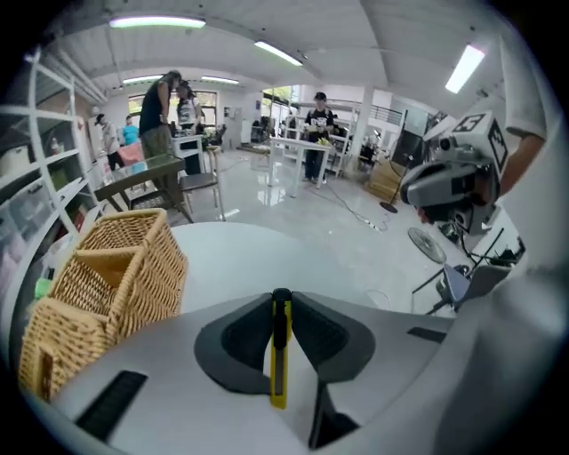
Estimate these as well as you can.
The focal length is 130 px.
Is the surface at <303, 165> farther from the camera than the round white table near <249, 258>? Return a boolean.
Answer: true
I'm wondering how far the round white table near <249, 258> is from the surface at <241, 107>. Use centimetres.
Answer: roughly 598.9 cm
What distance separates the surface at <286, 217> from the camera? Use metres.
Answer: Around 1.521 m.
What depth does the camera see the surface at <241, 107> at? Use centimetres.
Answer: About 385.1 cm from the camera.
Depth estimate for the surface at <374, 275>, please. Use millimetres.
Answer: 997 mm.
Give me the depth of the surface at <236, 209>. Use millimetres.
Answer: The depth is 1530 mm.
